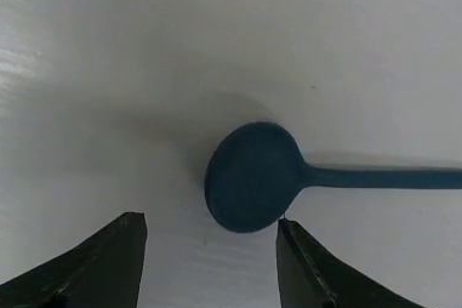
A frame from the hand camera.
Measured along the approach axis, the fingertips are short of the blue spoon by 2.7 centimetres.
